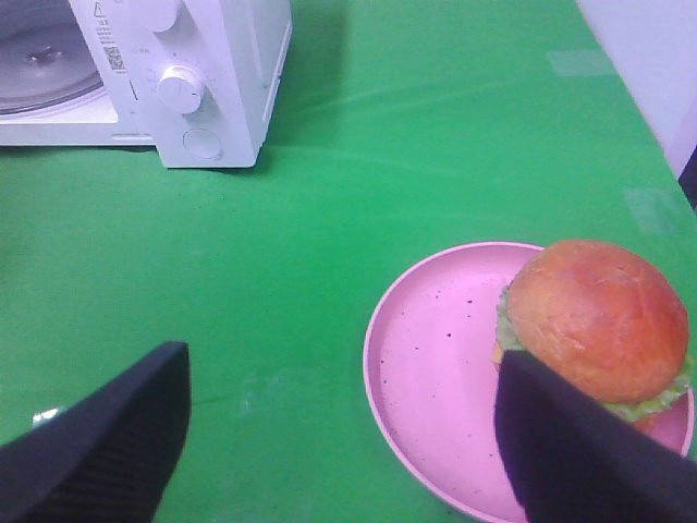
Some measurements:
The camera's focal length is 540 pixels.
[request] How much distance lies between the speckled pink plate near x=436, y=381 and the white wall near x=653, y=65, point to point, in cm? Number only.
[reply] 41.0
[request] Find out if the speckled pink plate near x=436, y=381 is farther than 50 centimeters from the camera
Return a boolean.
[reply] False
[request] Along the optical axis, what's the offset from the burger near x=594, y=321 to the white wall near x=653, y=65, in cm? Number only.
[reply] 24.6
